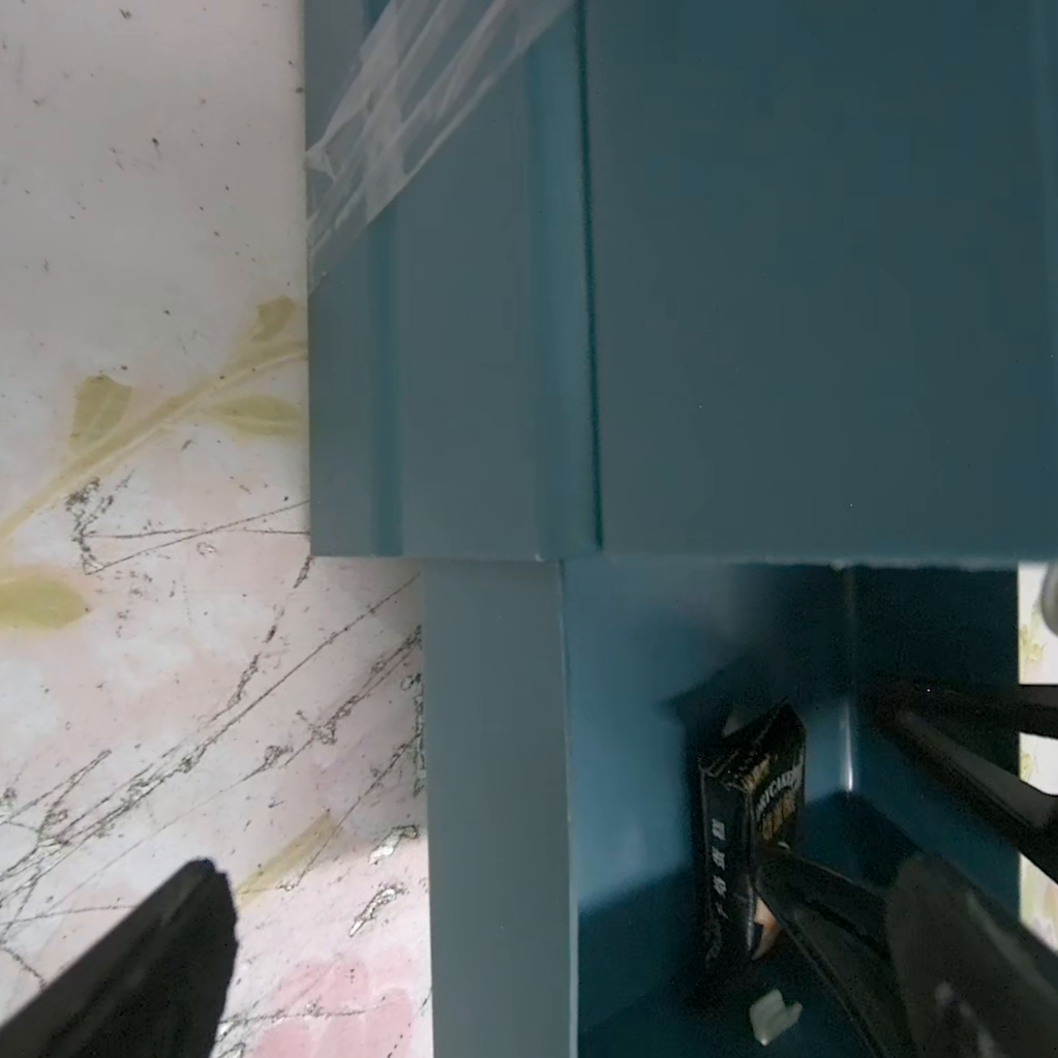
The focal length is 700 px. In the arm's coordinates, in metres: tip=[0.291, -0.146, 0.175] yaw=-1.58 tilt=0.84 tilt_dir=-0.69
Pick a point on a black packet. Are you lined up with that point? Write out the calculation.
Black packet: at (755, 759)
Going straight down, the gripper lands at: (282, 739)
Offset right in the picture ≈ 0.115 m
Offset up in the picture ≈ -0.005 m
Picture right, in the arm's axes = (cos(yaw), sin(yaw)) = (cos(-1.58), sin(-1.58)) = (-0.009, -1.000)
Picture up, in the arm's axes = (-sin(yaw), cos(yaw)) = (1.000, -0.009)
Move = offset right · picture right + offset up · picture up = 0.115 · (-0.009, -1.000) + (-0.005) · (1.000, -0.009) = (-0.006, -0.115) m
Goal = tip + move = (0.291, -0.146) + (-0.006, -0.115) = (0.285, -0.261) m
Distance to move = √((-0.006)² + (-0.115)²) = 0.115 m
Lined up (within 0.02 m)? 0.115 ≥ 0.02, so no
